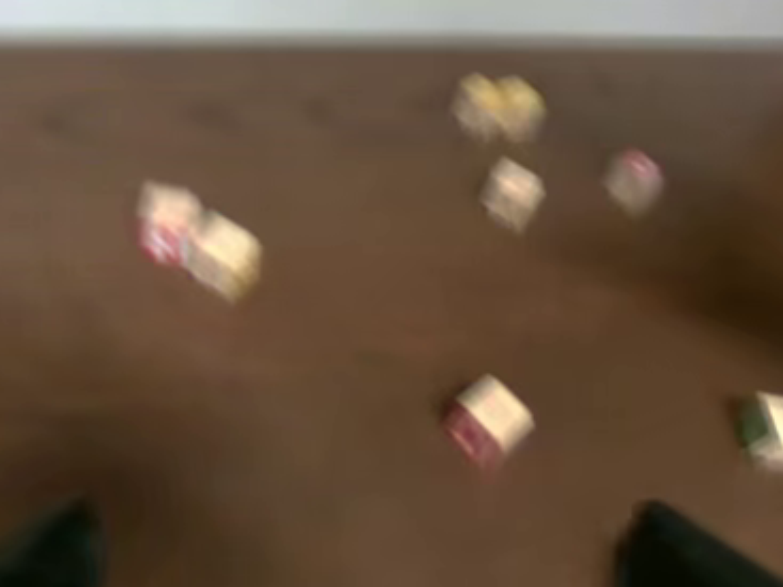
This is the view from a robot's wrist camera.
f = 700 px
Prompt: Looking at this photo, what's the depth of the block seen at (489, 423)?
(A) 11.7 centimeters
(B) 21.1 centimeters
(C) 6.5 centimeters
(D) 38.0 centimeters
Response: (D) 38.0 centimeters

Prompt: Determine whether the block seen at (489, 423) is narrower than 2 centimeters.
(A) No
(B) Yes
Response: (A) No

